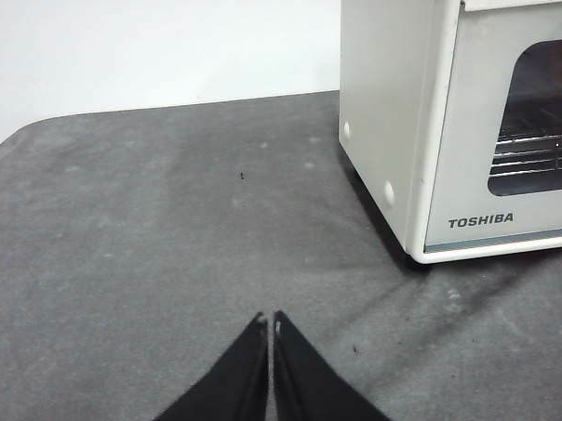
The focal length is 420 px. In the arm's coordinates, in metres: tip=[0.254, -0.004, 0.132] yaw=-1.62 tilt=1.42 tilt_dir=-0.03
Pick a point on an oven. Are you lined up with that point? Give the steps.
Oven: at (385, 111)
Spot straight below the gripper: below the image
Gap right in the image ≈ 0.078 m
Gap up in the image ≈ 0.184 m
Image right, in the arm's axes = (cos(yaw), sin(yaw)) = (cos(-1.62), sin(-1.62)) = (-0.049, -0.999)
Image up, in the arm's axes = (-sin(yaw), cos(yaw)) = (0.999, -0.049)
Move = gap right × image right + gap up × image up = 0.078 × (-0.049, -0.999) + 0.184 × (0.999, -0.049) = (0.180, -0.087) m
Goal = tip + move = (0.254, -0.004) + (0.180, -0.087) = (0.434, -0.091) m
Length of the move = √(0.180² + (-0.087)²) = 0.200 m
Lined up (within 0.02 m)? 0.200 ≥ 0.02, so no
